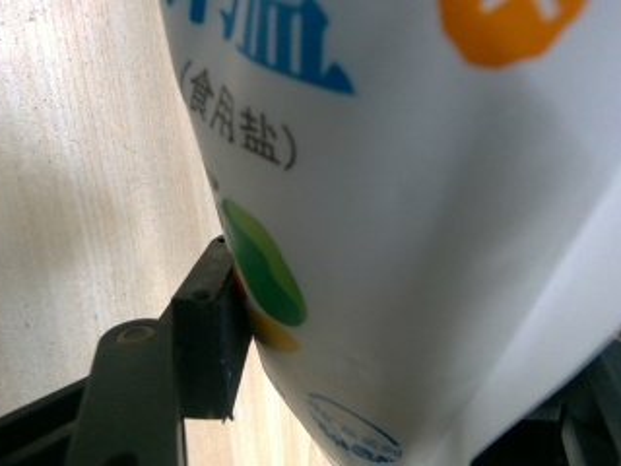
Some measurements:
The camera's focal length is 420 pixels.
1. How far would I have to move to get from point (20, 166) to point (352, 288) in a straight line? [millimetres] Roughly is fine.
121 mm
2. What's the distance from my viewpoint to point (352, 288)? [millimetres] Roughly is fine.
61 mm
3. Looking at this photo, is point (206, 391) or point (490, 319) farther from where the picture was taken?
point (206, 391)
4. How far does the camera sit from point (169, 65)? [millimetres] Roughly is fine.
173 mm
5. depth of point (546, 422)
[millimetres] Roughly is fine.
72 mm
6. which is nearer, point (20, 166) or point (565, 402)
point (565, 402)
7. Straight-line distance, point (169, 65) to point (206, 391)? [millimetres] Roughly is fine.
141 mm
